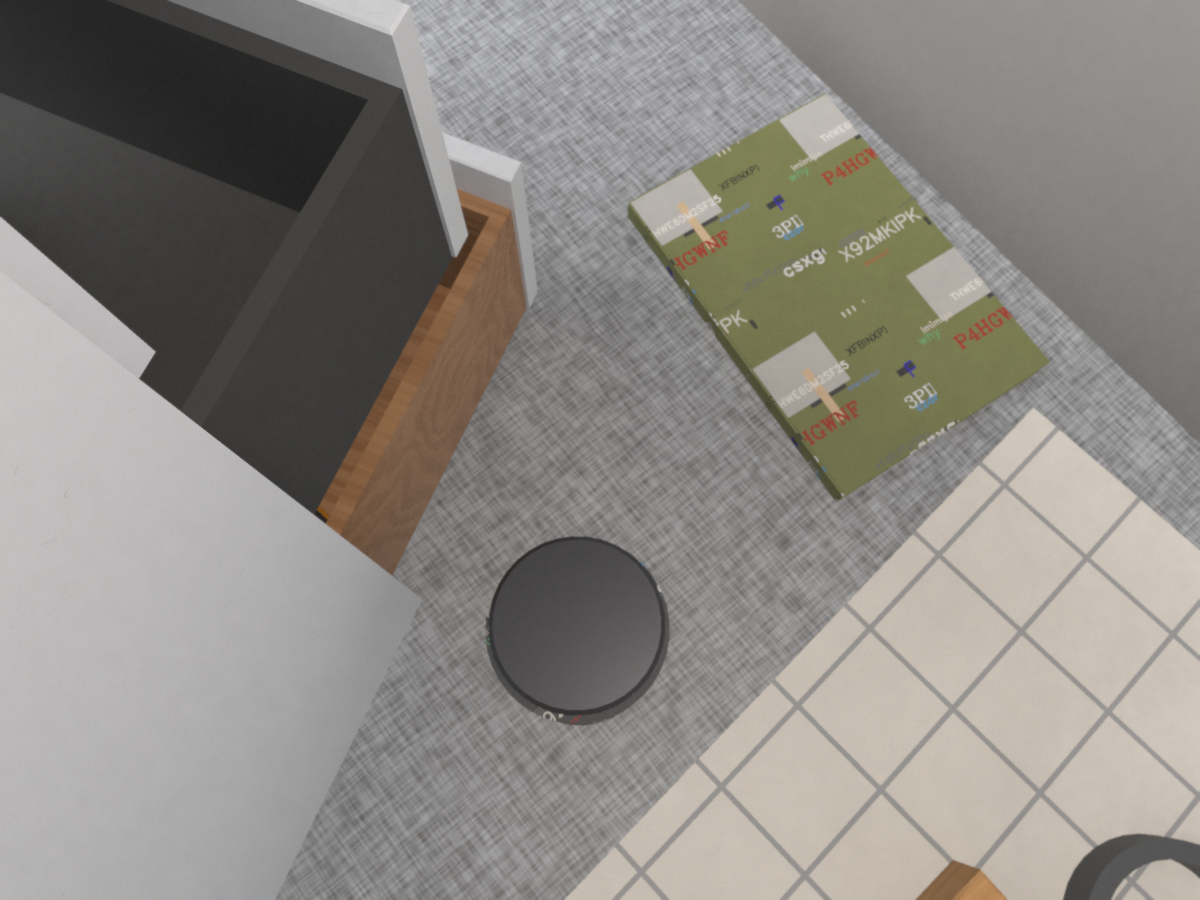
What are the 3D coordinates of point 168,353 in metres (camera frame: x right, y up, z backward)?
(-0.179, 0.040, -0.379)

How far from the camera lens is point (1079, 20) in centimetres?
69.7

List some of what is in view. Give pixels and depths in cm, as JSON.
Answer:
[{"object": "jar", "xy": [577, 630], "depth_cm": 39.1}]

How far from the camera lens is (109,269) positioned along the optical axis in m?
0.39

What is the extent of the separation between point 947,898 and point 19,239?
0.46 meters

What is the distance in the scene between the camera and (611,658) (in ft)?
1.27

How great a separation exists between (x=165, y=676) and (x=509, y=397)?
0.31 meters

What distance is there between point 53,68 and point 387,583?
0.840ft

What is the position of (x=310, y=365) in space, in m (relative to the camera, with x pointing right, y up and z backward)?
(-0.098, 0.028, -0.308)

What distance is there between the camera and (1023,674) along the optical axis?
0.50 metres

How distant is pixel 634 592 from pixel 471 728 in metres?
0.15

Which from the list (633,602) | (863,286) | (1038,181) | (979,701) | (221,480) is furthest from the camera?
(1038,181)

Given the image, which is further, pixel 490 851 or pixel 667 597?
pixel 667 597

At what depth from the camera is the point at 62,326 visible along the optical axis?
0.542 ft

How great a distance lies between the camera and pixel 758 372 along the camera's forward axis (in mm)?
536

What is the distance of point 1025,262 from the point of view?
2.979 feet

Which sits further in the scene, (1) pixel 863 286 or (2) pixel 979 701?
(1) pixel 863 286

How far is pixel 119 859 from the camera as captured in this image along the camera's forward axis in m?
0.28
